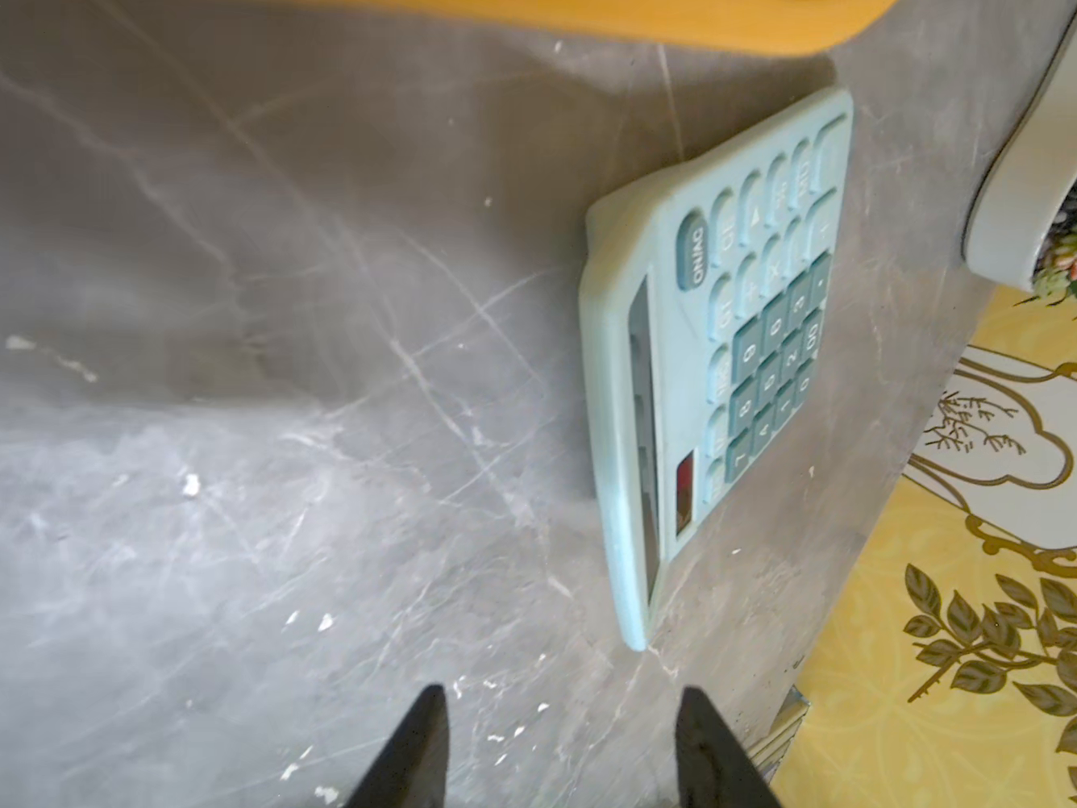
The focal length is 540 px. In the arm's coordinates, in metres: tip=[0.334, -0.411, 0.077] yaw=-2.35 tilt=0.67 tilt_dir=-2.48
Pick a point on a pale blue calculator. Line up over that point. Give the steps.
Pale blue calculator: at (704, 286)
Spot straight below the gripper: (392, 503)
Error right in the picture ≈ 0.082 m
Error up in the picture ≈ 0.045 m
Picture right, in the arm's axes = (cos(yaw), sin(yaw)) = (cos(-2.35), sin(-2.35)) = (-0.703, -0.711)
Picture up, in the arm's axes = (-sin(yaw), cos(yaw)) = (0.711, -0.703)
Move = error right * picture right + error up * picture up = 0.082 * (-0.703, -0.711) + 0.045 * (0.711, -0.703) = (-0.026, -0.090) m
Target = tip + move = (0.334, -0.411) + (-0.026, -0.090) = (0.308, -0.501) m
Length of the move = sqrt((-0.026)^2 + (-0.090)^2) = 0.094 m
Lined up to begin with (within 0.02 m)? 0.094 >= 0.02, so no
